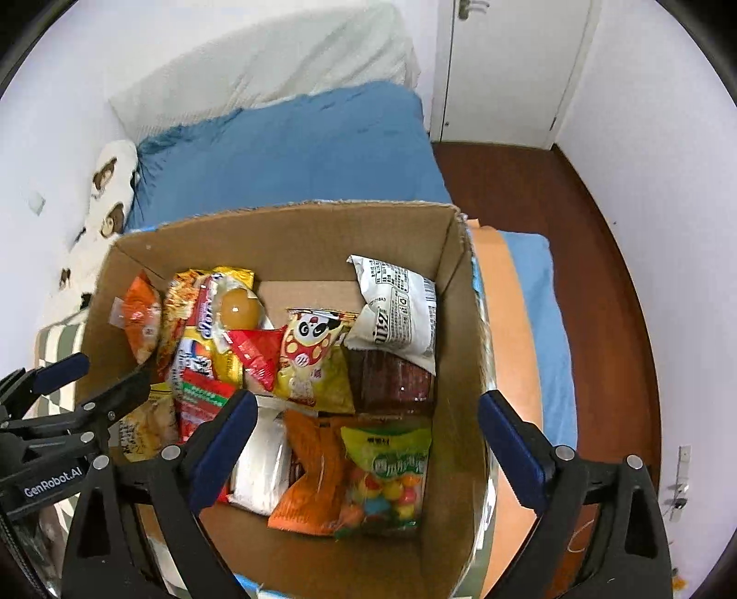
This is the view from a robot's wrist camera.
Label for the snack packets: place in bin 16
(1) Estimate the distance between the camera and the surface at <519, 431>. Use metres.
Solution: approximately 0.079 m
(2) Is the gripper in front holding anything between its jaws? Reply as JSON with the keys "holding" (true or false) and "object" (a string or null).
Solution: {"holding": false, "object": null}
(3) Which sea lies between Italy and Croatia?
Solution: The Adriatic Sea lies between Italy and Croatia.
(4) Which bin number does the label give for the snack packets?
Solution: The label says the snack packets go in bin 16.
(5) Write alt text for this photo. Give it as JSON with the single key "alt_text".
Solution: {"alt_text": "Robot grippers in front of an open cardboard box of colourful snack packets, with a blue-covered bed and a white door behind."}
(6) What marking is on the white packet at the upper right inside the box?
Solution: The white packet has dark printed text on it.
(7) am i right that the surface at <447, 120> is further from camera than the cardboard box @ <295, 231>
Solution: yep
(8) closer one? the surface at <187, 283> / the surface at <406, 525>
Solution: the surface at <406, 525>
